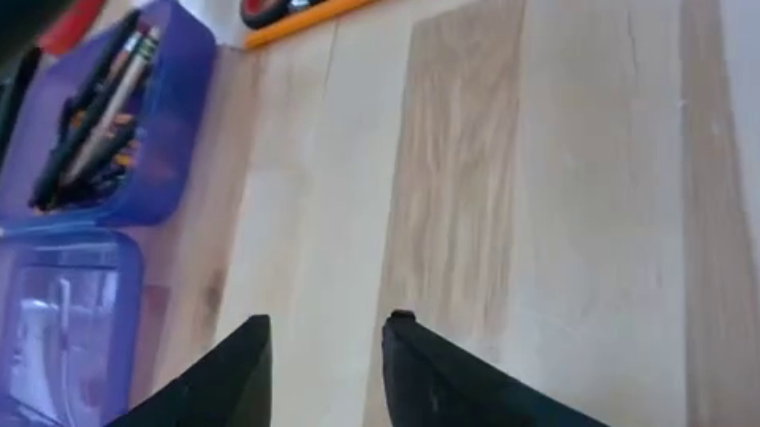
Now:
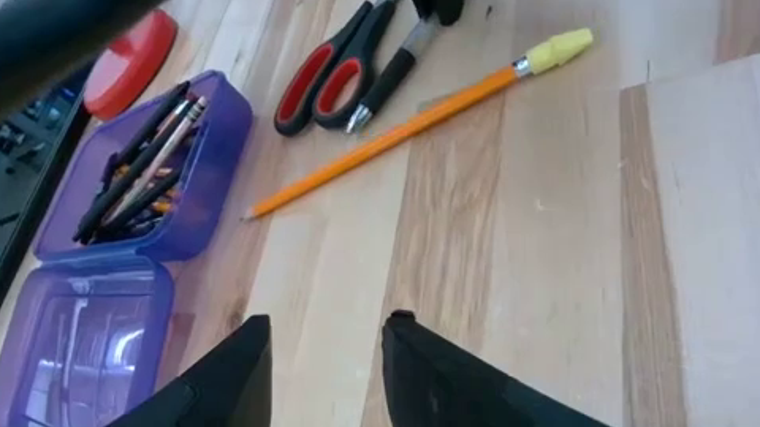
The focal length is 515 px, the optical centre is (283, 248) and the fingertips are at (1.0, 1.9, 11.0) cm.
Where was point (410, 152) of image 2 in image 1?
[405, 90]
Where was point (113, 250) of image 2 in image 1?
[72, 219]
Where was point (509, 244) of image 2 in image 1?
[532, 211]
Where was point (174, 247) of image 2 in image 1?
[141, 210]
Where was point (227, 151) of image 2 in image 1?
[188, 92]
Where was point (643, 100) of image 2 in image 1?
[715, 12]
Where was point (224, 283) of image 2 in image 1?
[199, 252]
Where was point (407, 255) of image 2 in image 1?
[407, 226]
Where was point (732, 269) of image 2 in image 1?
out of view
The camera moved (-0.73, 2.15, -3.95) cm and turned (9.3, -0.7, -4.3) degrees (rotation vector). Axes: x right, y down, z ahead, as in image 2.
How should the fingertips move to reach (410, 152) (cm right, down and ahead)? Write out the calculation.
Same point in image 1: (405, 90)
Lens distortion: small
Without the rotation = (405, 90) rotated by (-9.3, 0.7, 4.3) degrees = (416, 187)
Parallax in y = 187 - 152 = 35 px
Pixels from centre = 187 - 248 = -61 px
Depth = (focal length * move down - pixels from centre * move ahead) / parallax = (515 * 2.15 - (-61) * (-3.95)) / 35 = (1107.25 - 240.95) / 35 = 866.3 / 35 = 24.8 cm
Right of the camera = (x - centre x) * depth / focal length = (410 - 283) * 24.8 / 515 = 6.1 cm
Down from the camera = (y - centre y) * depth / focal length = (152 - 248) * 24.8 / 515 = -4.6 cm
From the fingertips = (right, down, depth) - fingertips = (6.1, -4.6, 24.8) - (1.0, 1.9, 11.0) = (5.1, -6.5, 13.8) cm
Between the fingers? no
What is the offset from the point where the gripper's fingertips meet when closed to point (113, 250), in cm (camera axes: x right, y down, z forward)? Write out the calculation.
Same point in image 1: (72, 219)
Lens distortion: small
Without the rotation = (72, 219) rotated by (-9.3, 0.7, 4.3) degrees = (79, 287)
Parallax in y = 287 - 250 = 37 px
Pixels from centre = 287 - 248 = 39 px
Depth = (focal length * move down - pixels from centre * move ahead) / parallax = (515 * 2.15 - 39 * (-3.95)) / 37 = (1107.25 - (-154.05)) / 37 = 1261.3 / 37 = 34.1 cm
Right of the camera = (x - centre x) * depth / focal length = (113 - 283) * 34.1 / 515 = -11.3 cm
Down from the camera = (y - centre y) * depth / focal length = (250 - 248) * 34.1 / 515 = 0.1 cm
From the fingertips = (right, down, depth) - fingertips = (-11.3, 0.1, 34.1) - (1.0, 1.9, 11.0) = (-12.3, -1.8, 23.1) cm
Between the fingers? no
